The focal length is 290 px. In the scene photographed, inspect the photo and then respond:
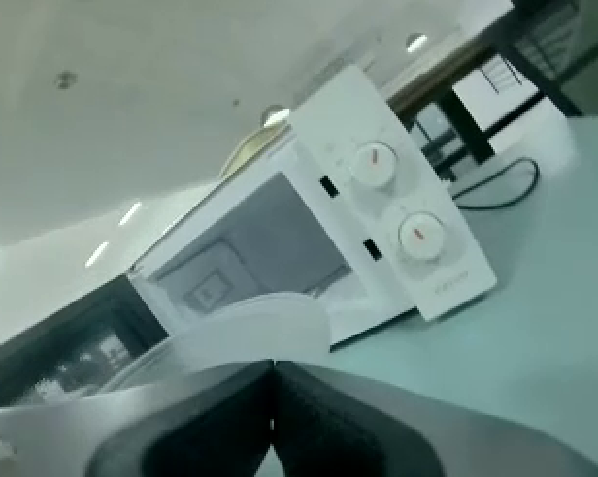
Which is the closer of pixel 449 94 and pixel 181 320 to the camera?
pixel 181 320

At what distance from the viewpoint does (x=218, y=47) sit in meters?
3.37

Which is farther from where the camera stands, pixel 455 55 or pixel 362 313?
pixel 455 55

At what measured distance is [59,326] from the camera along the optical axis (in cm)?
30.6

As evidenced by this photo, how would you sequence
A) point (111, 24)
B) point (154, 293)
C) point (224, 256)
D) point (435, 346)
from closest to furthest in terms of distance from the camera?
point (435, 346), point (154, 293), point (224, 256), point (111, 24)

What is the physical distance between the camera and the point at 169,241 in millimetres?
384

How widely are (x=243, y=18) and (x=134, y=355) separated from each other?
13.534 feet

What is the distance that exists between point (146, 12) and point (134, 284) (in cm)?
331.6

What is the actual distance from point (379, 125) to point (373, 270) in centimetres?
15.1

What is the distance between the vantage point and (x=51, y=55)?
1.96 metres

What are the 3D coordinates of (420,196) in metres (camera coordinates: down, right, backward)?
(-0.036, 0.107, -0.251)

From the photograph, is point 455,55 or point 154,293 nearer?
point 154,293

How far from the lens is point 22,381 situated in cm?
24.7

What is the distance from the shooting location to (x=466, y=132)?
0.74 meters

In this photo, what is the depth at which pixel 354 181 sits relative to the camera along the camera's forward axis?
262mm

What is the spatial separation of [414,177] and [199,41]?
12.985ft

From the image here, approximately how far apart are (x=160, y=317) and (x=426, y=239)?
1.282 feet

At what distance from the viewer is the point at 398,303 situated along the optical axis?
31.6 cm

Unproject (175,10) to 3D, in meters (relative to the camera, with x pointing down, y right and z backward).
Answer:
(-2.463, -1.306, -2.506)

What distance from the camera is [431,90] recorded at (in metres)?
0.72

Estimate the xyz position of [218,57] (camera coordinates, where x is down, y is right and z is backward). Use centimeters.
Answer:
(-248.9, -108.3, -353.0)

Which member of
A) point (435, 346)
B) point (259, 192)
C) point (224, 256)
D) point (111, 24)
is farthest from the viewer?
point (111, 24)

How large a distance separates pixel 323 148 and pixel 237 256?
45.4 cm
